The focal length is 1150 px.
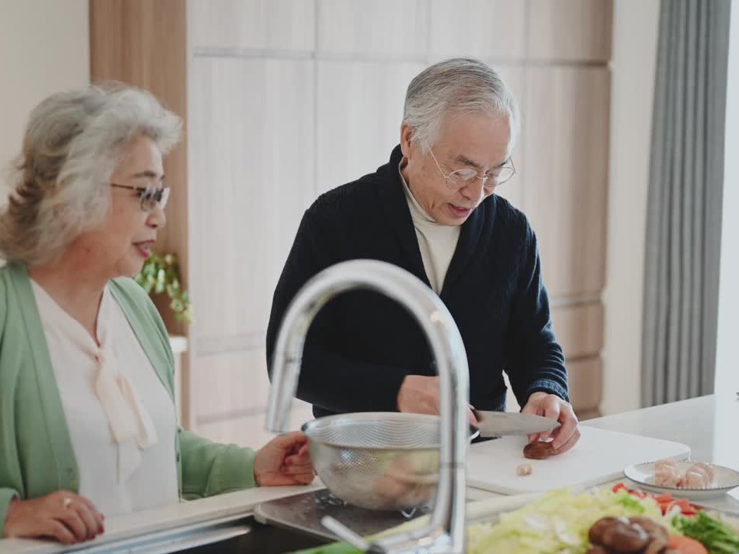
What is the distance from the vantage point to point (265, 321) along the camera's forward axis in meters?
4.31

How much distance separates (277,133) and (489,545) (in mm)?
2885

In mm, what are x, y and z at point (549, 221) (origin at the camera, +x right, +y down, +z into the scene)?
(836, -256, 5310)

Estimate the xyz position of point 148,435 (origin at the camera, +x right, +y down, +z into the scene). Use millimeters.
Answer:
(-379, 272, 1986)

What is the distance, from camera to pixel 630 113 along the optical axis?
212 inches

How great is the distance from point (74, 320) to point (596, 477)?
0.96 meters

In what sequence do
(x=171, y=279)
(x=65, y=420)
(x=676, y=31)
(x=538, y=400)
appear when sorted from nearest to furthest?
(x=65, y=420) < (x=538, y=400) < (x=171, y=279) < (x=676, y=31)

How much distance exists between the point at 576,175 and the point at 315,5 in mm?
1675

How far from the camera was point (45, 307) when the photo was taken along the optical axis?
1935mm

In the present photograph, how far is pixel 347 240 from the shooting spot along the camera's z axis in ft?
8.03

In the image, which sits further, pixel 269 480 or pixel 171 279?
pixel 171 279

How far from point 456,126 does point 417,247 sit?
0.29 meters

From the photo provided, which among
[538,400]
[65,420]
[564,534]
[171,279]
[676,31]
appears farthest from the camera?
[676,31]

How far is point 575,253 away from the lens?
214 inches

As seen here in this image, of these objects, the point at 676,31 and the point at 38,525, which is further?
the point at 676,31

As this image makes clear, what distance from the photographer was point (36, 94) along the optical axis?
413 centimetres

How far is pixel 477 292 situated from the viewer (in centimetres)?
248

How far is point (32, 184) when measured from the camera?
1.93m

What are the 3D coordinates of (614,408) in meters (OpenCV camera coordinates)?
(1.21, 0.65, 5.61)

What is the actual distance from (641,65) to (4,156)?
290 cm

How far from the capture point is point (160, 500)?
203 cm

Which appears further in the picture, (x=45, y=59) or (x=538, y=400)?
(x=45, y=59)

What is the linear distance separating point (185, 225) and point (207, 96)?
46cm
